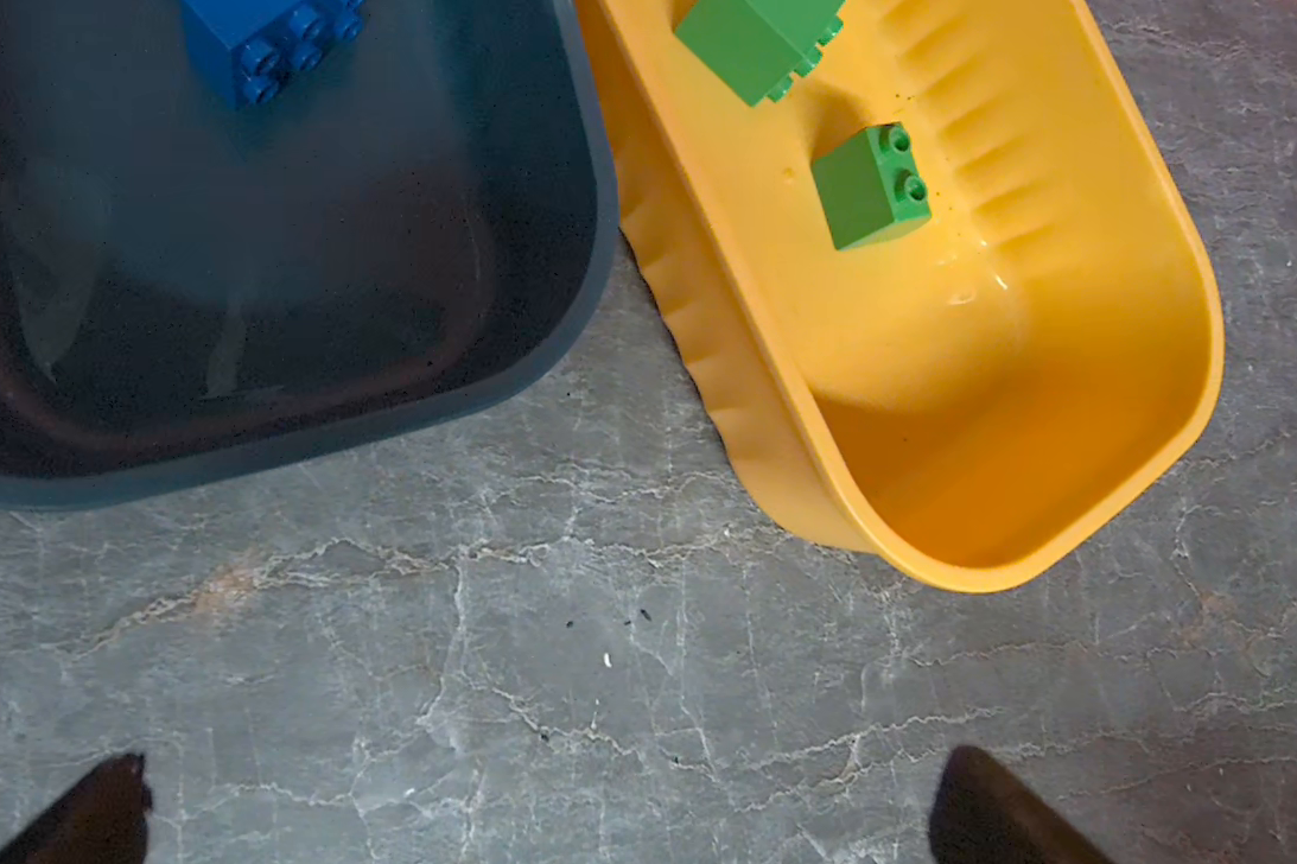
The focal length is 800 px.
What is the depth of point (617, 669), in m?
0.237
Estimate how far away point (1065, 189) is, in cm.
27.8
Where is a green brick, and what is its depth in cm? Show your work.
Position in the image: (870, 180)
Edge pixels: (854, 135), (887, 239)
Apparent span = √((887 - 854)² + (239 - 135)²) = 109 px
Actual span ≈ 3.5 cm
Depth = focal length × actual span / apparent span = 800 × 3.5 / 109 = 25.7 cm
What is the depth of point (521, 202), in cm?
22.7
